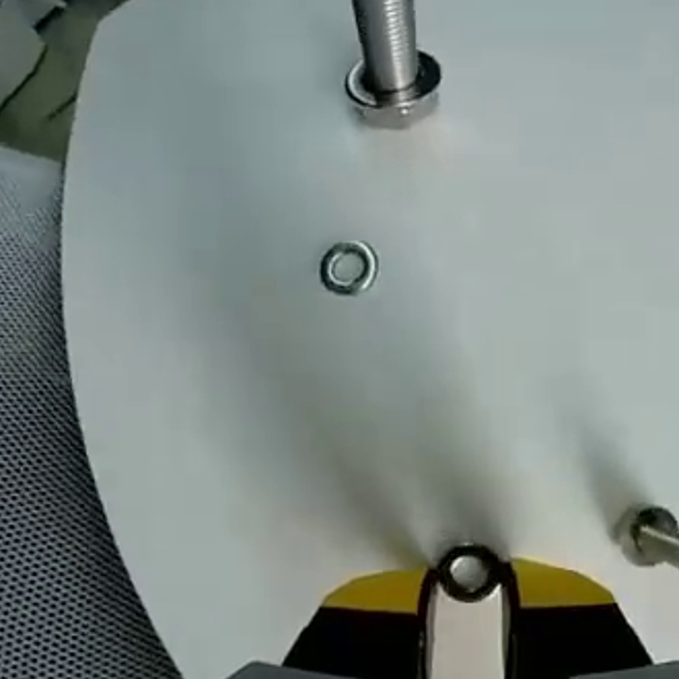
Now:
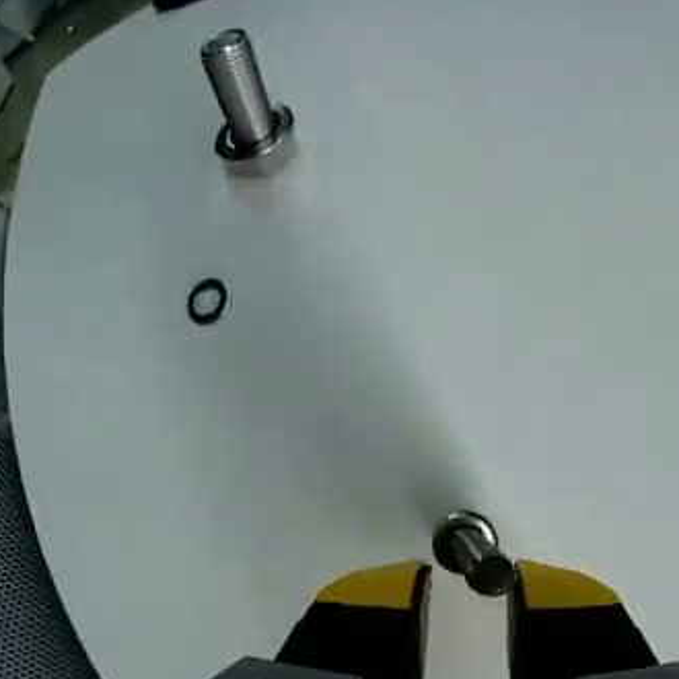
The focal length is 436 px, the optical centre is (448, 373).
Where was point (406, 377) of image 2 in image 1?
[587, 366]
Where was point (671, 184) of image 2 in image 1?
out of view
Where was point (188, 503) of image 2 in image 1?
[327, 505]
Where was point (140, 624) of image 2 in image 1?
[254, 640]
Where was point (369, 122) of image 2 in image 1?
[512, 83]
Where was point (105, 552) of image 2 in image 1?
[210, 560]
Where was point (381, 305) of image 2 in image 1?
[557, 285]
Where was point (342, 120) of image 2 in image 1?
[482, 78]
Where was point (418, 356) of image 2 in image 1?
[598, 344]
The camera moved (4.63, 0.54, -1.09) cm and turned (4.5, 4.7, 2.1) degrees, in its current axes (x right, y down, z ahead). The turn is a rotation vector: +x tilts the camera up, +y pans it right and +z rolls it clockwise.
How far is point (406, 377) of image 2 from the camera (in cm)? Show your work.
Match in image 1: (587, 366)
Lens distortion: small
Without the rotation = (587, 366) rotated by (-4.5, -4.7, -2.1) degrees = (549, 396)
Disparity in x = 549 - 406 = 143 px
Pixels from centre = 549 - 448 = 101 px
Depth = (focal length * move right - pixels from centre * move ahead) / disparity = (436 * 4.63 - 101 * (-1.09)) / 143 = (2018.68 - (-110.09)) / 143 = 2128.77 / 143 = 14.9 cm
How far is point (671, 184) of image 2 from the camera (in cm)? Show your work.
Match in image 1: out of view, so can't triangulate
Estimated depth ≈ 17.8 cm
